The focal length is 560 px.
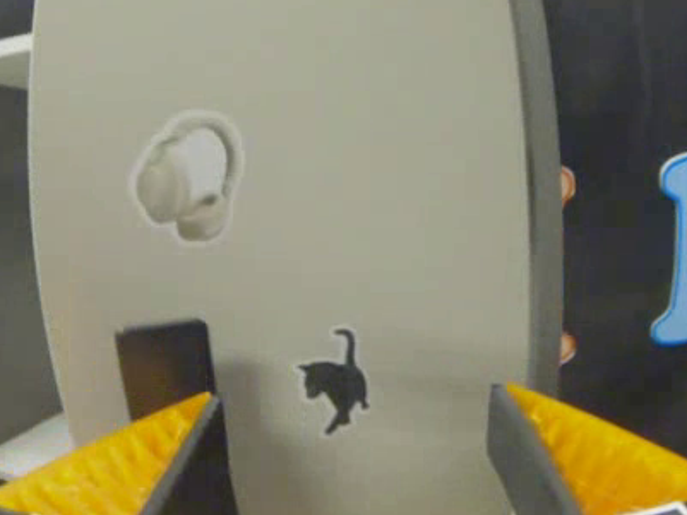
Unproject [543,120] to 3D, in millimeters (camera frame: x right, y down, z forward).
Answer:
(120, -89, 301)

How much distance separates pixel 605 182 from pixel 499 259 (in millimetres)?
446

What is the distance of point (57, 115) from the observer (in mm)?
173

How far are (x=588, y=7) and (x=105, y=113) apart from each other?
0.67 metres

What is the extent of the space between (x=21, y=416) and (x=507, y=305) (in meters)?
0.52

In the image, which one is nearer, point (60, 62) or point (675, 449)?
point (60, 62)

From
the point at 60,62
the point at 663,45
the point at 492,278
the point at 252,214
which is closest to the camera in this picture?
the point at 60,62

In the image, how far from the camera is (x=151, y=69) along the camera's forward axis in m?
0.19

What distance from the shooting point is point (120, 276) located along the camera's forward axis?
196mm

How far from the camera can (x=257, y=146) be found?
220 millimetres

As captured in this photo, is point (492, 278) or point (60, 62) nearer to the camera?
point (60, 62)

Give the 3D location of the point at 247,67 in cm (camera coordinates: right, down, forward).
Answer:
(-4.0, -8.8, 21.2)

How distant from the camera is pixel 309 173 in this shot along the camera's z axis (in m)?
0.23

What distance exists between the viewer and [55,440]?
519mm

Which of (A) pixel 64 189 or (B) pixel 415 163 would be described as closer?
(A) pixel 64 189

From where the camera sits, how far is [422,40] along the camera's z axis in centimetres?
25.7

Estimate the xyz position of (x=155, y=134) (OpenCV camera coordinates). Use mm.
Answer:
(-73, -52, 196)

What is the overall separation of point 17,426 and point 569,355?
694 mm

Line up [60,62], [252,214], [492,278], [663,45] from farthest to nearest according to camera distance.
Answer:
[663,45] > [492,278] > [252,214] > [60,62]

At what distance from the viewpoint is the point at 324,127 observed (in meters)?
0.23

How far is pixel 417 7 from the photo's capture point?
252 mm

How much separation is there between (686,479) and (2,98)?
615 millimetres

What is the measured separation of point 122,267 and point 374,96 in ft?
0.47
